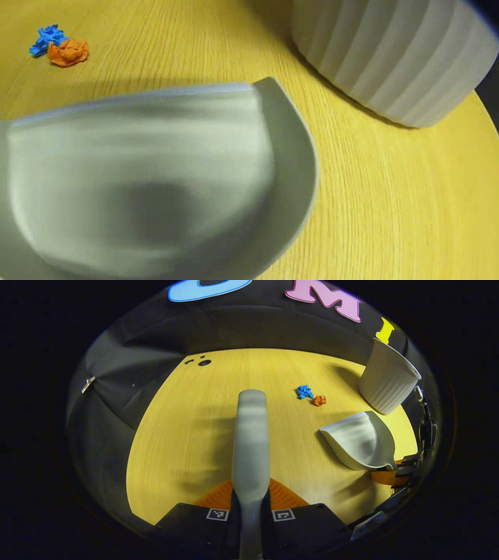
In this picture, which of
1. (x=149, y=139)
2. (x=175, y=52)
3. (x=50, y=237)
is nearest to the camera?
(x=50, y=237)

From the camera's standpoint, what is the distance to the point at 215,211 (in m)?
0.156

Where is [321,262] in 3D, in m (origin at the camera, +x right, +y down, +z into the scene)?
(0.050, 0.078, 0.151)

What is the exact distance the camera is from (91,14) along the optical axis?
0.267 m

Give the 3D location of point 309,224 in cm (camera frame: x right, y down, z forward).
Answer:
(4.0, 5.5, 16.4)

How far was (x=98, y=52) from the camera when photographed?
0.223 meters

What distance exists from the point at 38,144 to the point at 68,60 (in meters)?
0.101

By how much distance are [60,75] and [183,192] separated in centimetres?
16.6

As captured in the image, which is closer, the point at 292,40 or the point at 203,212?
the point at 203,212

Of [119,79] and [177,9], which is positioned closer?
[119,79]

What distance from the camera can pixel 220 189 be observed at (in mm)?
164

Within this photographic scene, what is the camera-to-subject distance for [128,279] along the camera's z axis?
0.121m

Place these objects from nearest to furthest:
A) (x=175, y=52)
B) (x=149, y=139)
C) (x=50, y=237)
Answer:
(x=50, y=237), (x=149, y=139), (x=175, y=52)

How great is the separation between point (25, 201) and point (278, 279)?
0.559 ft

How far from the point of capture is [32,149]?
149 mm

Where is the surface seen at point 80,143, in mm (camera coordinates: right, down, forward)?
(-110, 0, 159)

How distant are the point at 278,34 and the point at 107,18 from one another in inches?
7.28

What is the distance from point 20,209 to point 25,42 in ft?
0.768

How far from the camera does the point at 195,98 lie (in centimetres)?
18.6

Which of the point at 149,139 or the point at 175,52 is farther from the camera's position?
the point at 175,52

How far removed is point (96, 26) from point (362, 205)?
31.0 centimetres

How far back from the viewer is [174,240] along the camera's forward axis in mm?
142

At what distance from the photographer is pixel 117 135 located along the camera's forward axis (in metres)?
0.167
